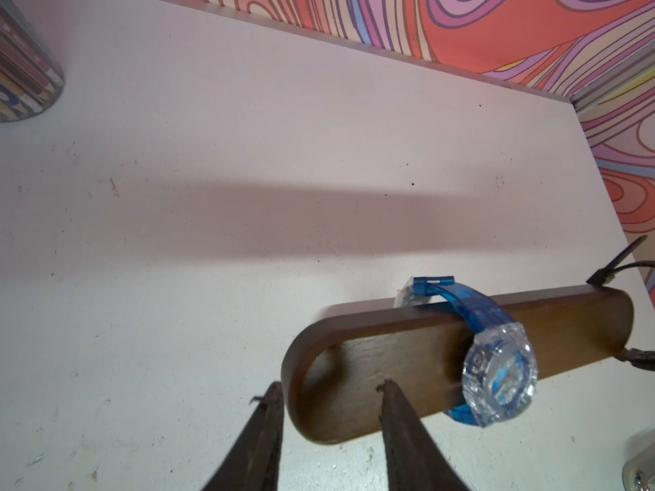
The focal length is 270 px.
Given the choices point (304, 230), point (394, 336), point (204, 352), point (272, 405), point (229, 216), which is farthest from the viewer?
point (304, 230)

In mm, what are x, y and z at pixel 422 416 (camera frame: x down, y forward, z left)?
(70, 121, -42)

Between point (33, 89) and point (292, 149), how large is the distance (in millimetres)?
212

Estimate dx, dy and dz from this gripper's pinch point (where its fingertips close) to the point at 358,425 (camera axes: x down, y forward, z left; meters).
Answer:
(0.021, 0.020, -0.012)

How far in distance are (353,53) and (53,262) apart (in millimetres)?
400

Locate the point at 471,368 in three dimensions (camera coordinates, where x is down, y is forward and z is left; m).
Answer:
(0.049, 0.117, -0.062)

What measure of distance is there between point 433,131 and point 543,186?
0.232 m

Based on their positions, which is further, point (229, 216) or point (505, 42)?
point (505, 42)

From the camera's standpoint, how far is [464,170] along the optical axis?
0.404 m

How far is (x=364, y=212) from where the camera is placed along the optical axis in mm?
321

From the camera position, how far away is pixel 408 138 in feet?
1.245

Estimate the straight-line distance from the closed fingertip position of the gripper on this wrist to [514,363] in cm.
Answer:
8.1

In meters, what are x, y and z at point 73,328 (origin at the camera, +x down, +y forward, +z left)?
(0.057, 0.204, 0.186)

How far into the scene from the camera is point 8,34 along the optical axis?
0.186 m

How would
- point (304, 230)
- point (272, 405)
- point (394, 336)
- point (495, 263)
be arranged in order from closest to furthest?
point (272, 405) → point (394, 336) → point (304, 230) → point (495, 263)

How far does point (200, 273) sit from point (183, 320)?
0.126ft

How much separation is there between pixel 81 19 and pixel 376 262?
14.45 inches

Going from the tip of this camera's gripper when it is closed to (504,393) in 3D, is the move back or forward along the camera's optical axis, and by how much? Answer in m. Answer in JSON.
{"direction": "forward", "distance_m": 0.020}

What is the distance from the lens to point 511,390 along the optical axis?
11.7 cm

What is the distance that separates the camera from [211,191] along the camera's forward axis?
26.4 cm

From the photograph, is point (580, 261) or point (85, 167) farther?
point (580, 261)

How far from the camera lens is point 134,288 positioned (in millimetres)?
223

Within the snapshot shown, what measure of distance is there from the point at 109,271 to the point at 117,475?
5.30 inches

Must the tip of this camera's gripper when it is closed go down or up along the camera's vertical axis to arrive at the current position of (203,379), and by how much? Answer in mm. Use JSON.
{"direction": "down", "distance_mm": 52}

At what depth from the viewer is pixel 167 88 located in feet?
0.901

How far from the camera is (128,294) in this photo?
0.221 metres

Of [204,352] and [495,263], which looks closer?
[204,352]
